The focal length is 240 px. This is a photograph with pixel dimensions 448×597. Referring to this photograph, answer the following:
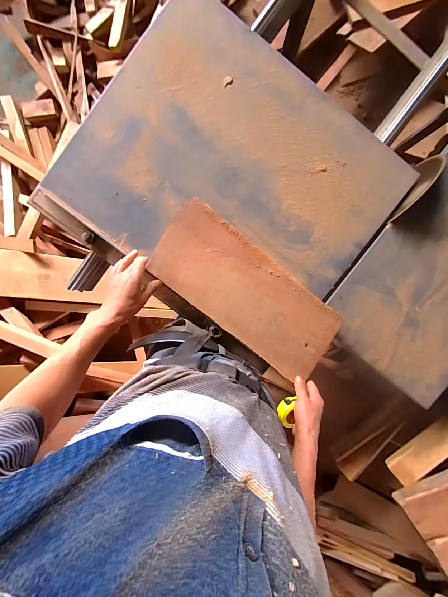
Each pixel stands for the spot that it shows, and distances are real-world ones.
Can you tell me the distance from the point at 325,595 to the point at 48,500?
0.268 meters

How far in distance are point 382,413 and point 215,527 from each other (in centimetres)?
88.5

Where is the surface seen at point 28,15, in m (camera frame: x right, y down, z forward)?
(-0.950, -1.378, 1.170)

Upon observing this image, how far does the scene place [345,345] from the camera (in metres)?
0.628

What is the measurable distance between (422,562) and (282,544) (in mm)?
1437

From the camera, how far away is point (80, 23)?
1134mm

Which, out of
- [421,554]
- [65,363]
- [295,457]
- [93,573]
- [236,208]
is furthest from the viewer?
[421,554]

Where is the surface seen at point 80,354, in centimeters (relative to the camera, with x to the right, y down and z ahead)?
(-23.6, 9.2, 39.6)

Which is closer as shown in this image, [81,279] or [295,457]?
[295,457]

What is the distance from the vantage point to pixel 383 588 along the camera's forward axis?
116.7 centimetres

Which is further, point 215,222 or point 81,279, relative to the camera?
point 81,279

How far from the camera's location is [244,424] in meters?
0.290

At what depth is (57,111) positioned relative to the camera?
1.205m

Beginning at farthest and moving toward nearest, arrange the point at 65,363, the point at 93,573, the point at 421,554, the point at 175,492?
the point at 421,554 > the point at 65,363 > the point at 175,492 > the point at 93,573

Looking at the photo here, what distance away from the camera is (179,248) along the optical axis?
0.542m

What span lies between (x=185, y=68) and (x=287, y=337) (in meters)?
0.673

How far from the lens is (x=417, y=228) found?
0.595 metres

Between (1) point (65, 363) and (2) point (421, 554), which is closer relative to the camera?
(1) point (65, 363)

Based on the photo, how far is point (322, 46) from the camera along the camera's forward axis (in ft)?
3.752

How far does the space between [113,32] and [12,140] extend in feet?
2.251

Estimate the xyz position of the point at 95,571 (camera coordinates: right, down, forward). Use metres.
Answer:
(-0.071, 0.150, 0.132)

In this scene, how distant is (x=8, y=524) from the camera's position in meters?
0.131

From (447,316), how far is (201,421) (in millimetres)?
712
